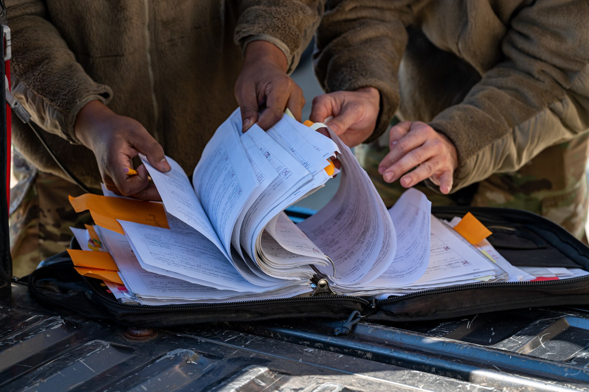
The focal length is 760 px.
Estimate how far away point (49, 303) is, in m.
0.865
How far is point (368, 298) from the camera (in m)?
0.879
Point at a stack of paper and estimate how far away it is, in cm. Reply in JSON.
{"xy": [265, 241], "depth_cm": 88.9}
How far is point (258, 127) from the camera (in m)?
0.953
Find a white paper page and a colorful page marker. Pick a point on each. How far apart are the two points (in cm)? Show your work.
White paper page: at (352, 225), depth ≈ 96.1 cm
Colorful page marker: at (120, 211), depth ≈ 92.4 cm
Offset across the image ≈ 28.5 cm
Depth offset = 96.1 - 92.4 = 3.7 cm
Straight-line distance = sqrt(offset across the image^2 + depth offset^2) = sqrt(28.5^2 + 3.7^2) = 28.7 cm
